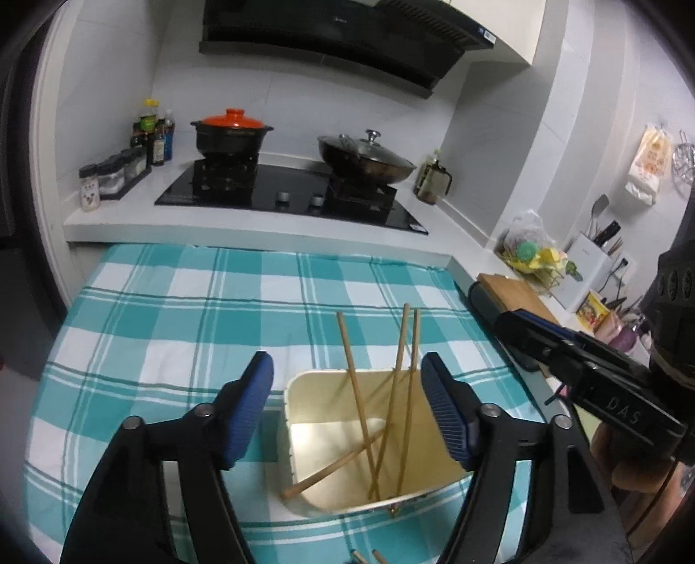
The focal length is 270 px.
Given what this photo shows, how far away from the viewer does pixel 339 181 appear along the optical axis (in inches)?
31.16

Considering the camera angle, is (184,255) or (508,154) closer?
(184,255)

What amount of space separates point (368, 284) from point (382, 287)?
0.101 ft

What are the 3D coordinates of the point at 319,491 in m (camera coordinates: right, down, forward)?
(-0.029, 0.228, 0.234)

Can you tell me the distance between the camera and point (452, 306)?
1.986ft

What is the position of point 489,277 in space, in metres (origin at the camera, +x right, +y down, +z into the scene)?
(0.361, -0.025, 0.601)

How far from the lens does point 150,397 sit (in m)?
0.253

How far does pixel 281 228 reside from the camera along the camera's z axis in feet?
1.813

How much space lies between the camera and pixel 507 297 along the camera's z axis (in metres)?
0.550

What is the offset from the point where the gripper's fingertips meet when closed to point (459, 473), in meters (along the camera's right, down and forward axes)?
(0.106, 0.137, 0.057)

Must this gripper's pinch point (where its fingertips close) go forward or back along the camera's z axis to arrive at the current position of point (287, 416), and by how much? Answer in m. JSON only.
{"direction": "forward", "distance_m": 0.059}

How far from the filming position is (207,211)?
1.742 ft

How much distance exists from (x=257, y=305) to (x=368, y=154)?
0.496 meters

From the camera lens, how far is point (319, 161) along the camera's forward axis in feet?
3.257

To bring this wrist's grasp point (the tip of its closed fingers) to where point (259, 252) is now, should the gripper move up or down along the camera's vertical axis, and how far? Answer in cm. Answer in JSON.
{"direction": "up", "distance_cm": 11.0}

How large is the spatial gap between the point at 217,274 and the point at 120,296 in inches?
7.75

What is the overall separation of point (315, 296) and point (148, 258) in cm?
35.5

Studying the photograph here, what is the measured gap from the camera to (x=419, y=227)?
2.489ft

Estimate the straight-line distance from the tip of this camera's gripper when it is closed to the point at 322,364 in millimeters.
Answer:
264

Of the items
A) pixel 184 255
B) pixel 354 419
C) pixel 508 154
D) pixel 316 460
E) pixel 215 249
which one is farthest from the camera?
pixel 508 154

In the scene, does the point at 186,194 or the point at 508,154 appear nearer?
the point at 186,194

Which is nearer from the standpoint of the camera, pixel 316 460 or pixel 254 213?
pixel 316 460

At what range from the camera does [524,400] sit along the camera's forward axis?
41.1cm

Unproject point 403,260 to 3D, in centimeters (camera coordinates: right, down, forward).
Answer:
(14.8, -7.0, 66.6)

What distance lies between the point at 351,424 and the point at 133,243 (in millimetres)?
562

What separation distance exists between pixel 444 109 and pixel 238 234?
1.029 m

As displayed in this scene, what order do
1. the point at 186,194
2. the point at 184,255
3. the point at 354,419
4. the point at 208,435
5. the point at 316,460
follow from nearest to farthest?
the point at 208,435
the point at 316,460
the point at 354,419
the point at 184,255
the point at 186,194
